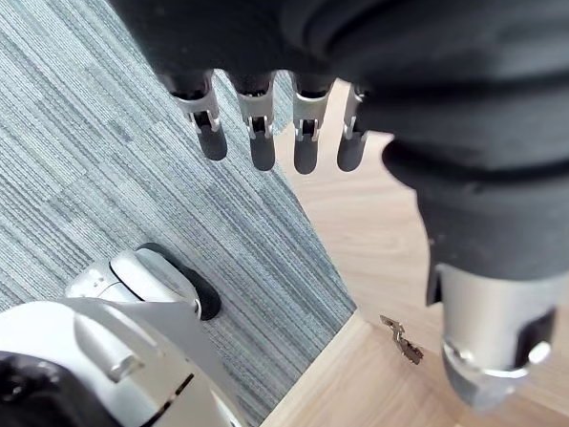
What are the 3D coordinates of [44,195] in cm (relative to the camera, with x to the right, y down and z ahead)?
(-41.5, -3.1, 51.8)

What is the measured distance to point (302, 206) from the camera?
1.942 ft

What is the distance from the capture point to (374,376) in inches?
23.88

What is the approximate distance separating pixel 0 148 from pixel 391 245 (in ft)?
2.141

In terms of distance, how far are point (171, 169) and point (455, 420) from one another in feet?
2.787

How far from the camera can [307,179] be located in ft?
1.659

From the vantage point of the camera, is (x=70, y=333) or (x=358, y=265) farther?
(x=358, y=265)

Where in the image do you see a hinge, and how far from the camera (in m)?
(401, 338), 0.528 m

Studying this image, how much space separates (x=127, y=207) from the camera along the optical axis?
1.815ft

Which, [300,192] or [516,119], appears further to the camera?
[300,192]

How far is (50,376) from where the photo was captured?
0.361 feet

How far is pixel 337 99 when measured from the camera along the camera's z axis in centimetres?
33.3

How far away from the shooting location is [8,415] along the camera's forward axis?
0.092 m

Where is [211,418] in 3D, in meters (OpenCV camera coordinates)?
(-0.039, 0.111, 0.155)

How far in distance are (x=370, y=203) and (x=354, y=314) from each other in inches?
15.05

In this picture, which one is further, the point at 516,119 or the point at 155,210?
the point at 155,210

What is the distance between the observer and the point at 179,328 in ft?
0.720

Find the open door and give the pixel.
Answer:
(401, 269)

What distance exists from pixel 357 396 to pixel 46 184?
0.717 m
